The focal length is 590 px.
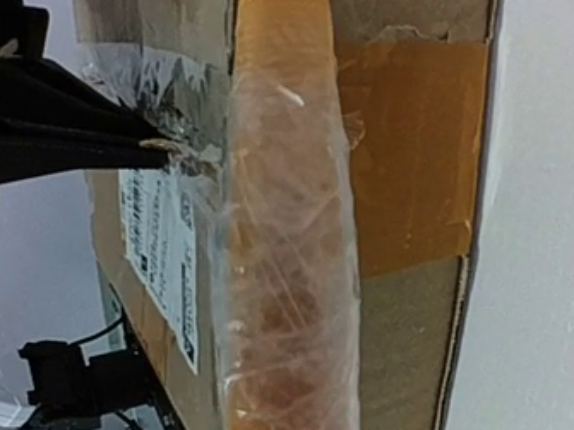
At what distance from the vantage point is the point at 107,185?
312 mm

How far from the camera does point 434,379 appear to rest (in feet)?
0.601

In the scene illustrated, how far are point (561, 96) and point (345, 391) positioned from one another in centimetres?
10.4

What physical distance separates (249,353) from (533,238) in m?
0.111

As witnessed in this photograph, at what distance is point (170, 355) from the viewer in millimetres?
251

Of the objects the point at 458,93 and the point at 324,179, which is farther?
the point at 458,93

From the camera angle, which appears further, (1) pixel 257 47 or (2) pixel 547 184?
(2) pixel 547 184

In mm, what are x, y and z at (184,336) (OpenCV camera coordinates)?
(-41, 48, 228)

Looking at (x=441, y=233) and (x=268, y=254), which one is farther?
(x=441, y=233)

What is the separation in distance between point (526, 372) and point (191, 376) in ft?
0.429

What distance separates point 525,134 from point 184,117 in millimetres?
101

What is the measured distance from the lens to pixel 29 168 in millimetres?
211

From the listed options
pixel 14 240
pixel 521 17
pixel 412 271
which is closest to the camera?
pixel 521 17

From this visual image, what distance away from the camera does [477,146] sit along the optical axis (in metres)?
0.158

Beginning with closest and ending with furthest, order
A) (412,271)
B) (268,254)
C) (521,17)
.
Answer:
(268,254) → (521,17) → (412,271)

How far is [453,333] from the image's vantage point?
0.587 ft

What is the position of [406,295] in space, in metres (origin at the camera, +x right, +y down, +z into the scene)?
(0.034, 0.023, 0.164)

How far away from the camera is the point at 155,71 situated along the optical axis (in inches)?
7.83

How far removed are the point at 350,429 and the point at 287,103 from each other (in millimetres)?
38

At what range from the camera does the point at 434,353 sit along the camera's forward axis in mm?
178

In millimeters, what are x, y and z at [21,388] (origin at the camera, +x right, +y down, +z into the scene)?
(-247, 158, 492)

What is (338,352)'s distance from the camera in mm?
64
